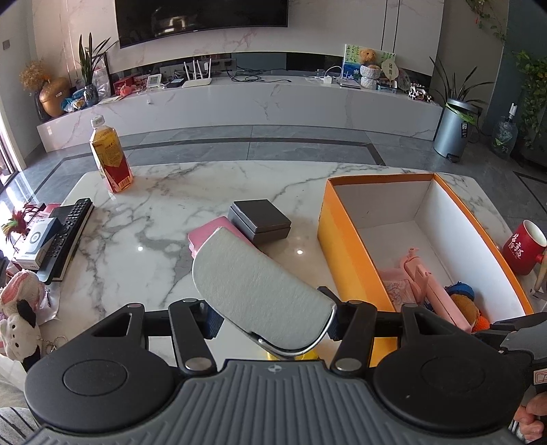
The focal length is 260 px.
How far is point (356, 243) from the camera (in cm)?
27.1
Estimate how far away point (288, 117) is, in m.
1.571
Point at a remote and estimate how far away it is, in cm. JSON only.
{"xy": [66, 229], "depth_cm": 37.9}
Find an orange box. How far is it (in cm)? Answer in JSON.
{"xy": [376, 180], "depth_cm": 35.5}
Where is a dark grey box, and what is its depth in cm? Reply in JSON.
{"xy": [260, 218], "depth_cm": 37.3}
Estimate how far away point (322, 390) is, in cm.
5.2
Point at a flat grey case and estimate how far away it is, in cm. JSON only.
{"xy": [257, 291], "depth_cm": 10.4}
